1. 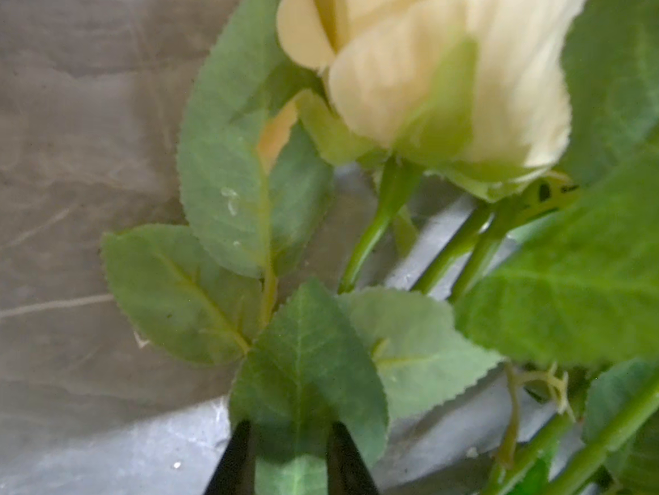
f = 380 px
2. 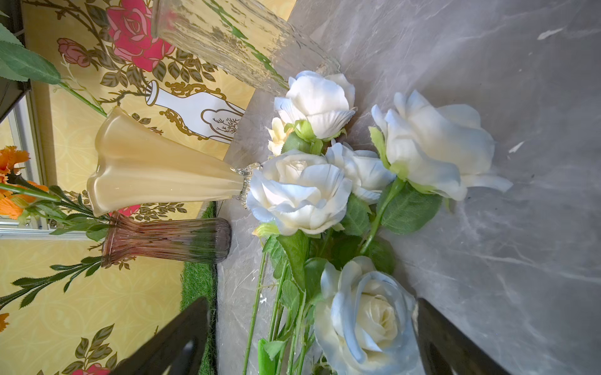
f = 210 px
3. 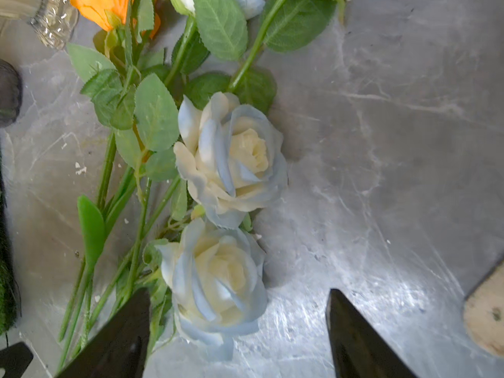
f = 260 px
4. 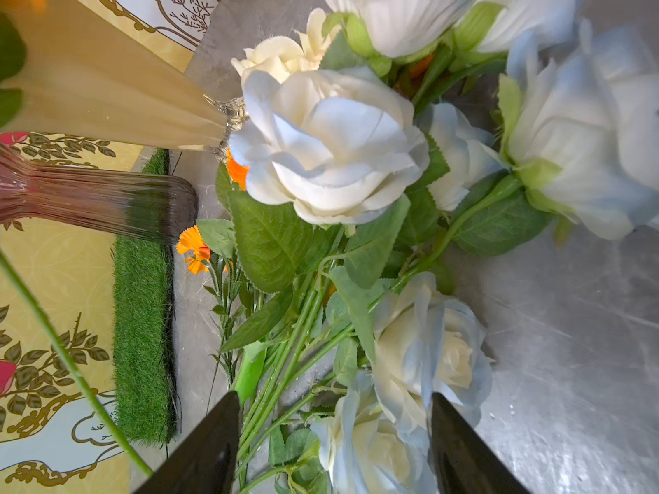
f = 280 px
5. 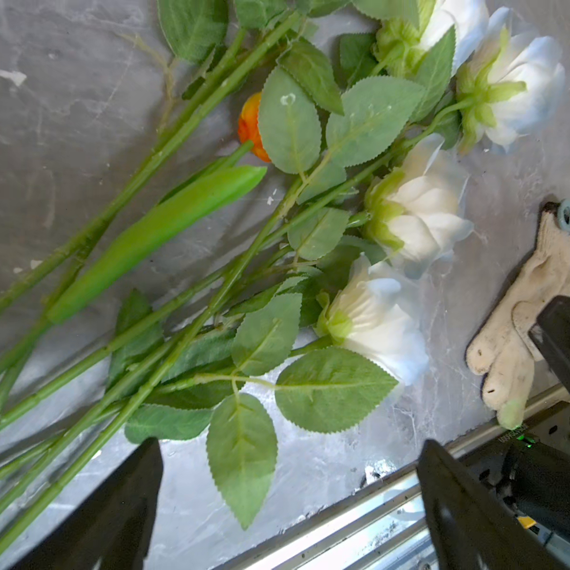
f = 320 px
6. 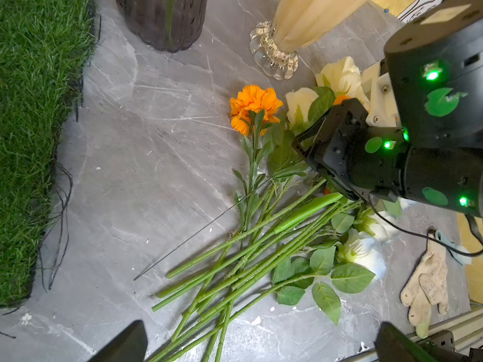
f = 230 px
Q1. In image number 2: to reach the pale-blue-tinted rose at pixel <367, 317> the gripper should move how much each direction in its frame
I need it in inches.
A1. Right: 1.5 inches, down: 1.8 inches and forward: 1.0 inches

